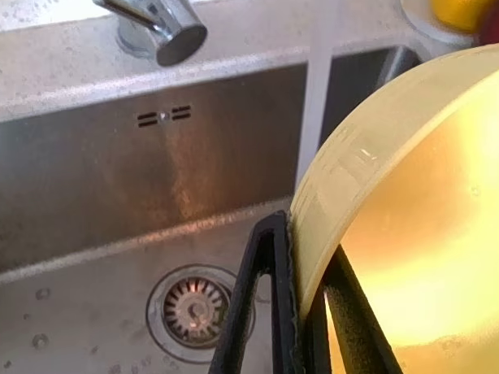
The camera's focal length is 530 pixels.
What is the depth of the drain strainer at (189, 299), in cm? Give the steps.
Actual size ≈ 10.1 cm
Edges: (172, 355), (201, 265)
Size in pixels = √((201 − 172)² + (355 − 265)²) = 95 px
Depth = focal length × actual size / size in pixels = 530 × 10.1 / 95 = 56.3 cm
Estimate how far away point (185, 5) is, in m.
0.375
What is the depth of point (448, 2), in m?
0.482
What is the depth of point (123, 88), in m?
0.422
